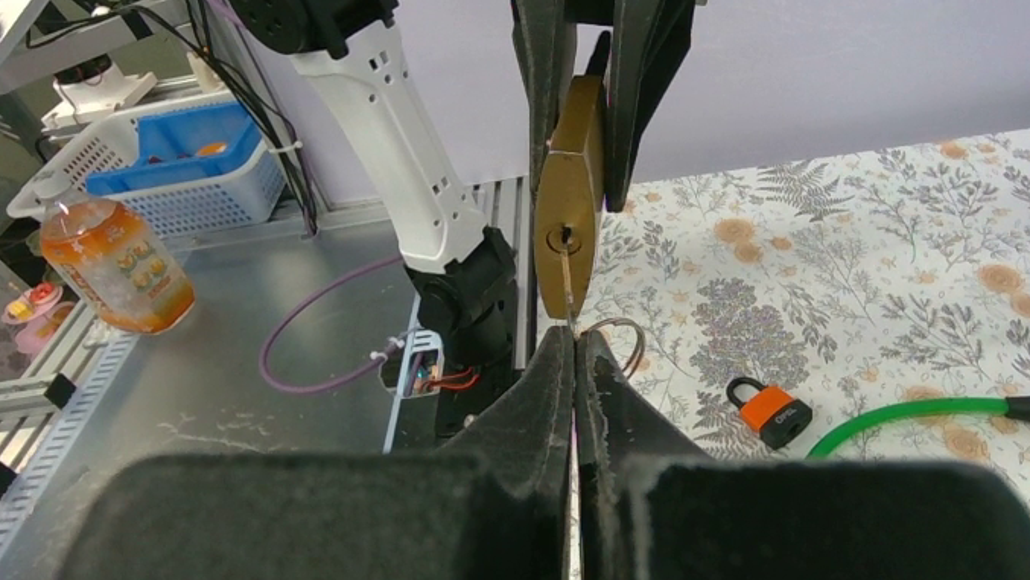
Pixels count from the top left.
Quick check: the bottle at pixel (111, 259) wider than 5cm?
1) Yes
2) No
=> 1
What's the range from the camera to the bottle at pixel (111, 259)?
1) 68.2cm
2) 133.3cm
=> 1
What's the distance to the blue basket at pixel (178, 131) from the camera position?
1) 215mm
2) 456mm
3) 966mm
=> 3
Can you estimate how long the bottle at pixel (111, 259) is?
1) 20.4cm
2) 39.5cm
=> 1
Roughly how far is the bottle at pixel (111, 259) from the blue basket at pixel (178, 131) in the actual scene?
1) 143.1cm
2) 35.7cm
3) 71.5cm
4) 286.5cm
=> 2
